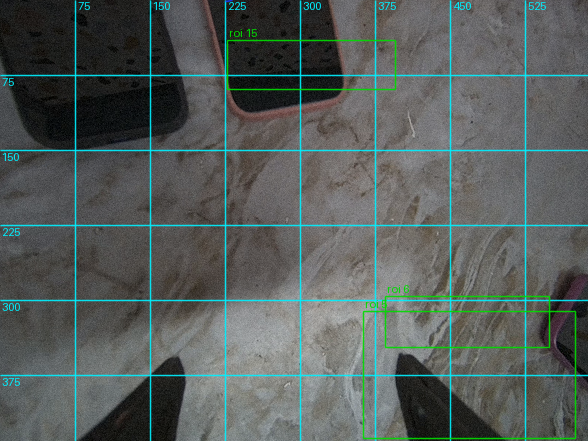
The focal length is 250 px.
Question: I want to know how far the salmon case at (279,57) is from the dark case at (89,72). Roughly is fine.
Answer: The salmon case at (279,57) and the dark case at (89,72) are 10 cm apart.

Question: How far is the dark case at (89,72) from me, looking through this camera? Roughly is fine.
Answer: Along the camera's viewing axis, the dark case at (89,72) is 12 cm out.

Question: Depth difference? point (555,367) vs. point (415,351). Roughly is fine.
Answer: Point (555,367) is farther from the camera than point (415,351) by 4 cm.

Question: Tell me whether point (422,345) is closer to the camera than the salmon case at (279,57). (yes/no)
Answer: No

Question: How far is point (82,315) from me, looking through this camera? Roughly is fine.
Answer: The z-distance from the camera to point (82,315) is 13 cm.

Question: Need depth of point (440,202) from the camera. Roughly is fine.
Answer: The distance between the lens and point (440,202) is 19 cm.

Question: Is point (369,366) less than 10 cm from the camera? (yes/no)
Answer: No

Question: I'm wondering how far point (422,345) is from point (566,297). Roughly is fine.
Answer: The distance of point (566,297) from point (422,345) is about 14 cm.

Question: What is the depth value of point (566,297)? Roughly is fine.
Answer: Looking through the camera, point (566,297) is about 21 cm away.

